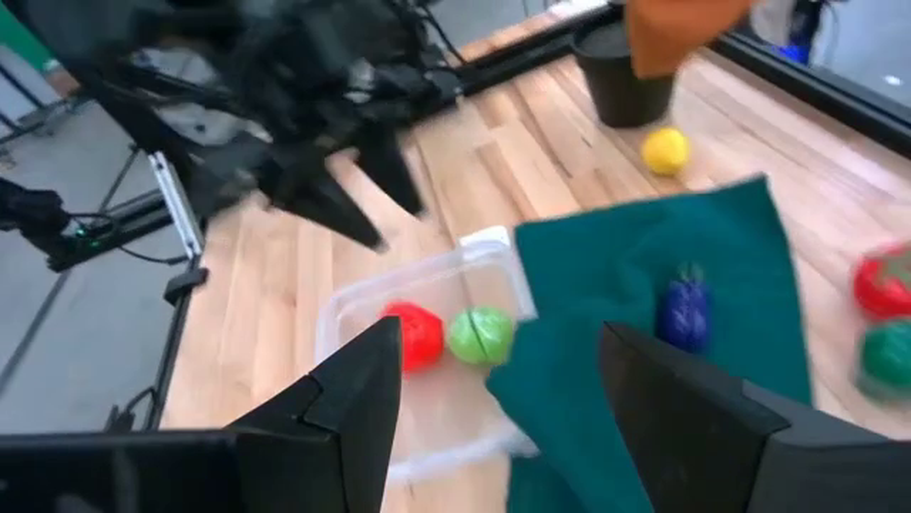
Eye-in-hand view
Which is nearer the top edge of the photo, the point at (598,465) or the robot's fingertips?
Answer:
The robot's fingertips are nearer the top of the photo than the point at (598,465).
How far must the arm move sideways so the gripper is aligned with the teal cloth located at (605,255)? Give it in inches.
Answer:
Looks like 5.0 in to the right.
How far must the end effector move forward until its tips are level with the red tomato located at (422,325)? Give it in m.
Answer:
Around 0.238 m forward.
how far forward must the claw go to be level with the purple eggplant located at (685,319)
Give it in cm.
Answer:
Roughly 19.2 cm.
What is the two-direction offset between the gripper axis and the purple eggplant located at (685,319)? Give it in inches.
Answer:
It's 6.0 in to the right and 3.8 in down.
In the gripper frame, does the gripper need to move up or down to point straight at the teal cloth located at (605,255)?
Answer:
To aim directly at the teal cloth located at (605,255), the end effector must shift, in its own frame, down.
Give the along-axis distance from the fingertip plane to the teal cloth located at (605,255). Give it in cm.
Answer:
About 29.6 cm.
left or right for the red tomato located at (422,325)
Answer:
Confirmed: left.
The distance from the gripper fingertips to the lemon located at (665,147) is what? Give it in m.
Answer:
Around 0.405 m to the lemon located at (665,147).
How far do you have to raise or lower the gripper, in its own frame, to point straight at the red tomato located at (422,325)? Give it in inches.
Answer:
In the gripper's own frame, the vertical correction needed to align with the red tomato located at (422,325) is 4.9 in down.
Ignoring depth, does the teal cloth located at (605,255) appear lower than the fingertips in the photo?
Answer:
No.
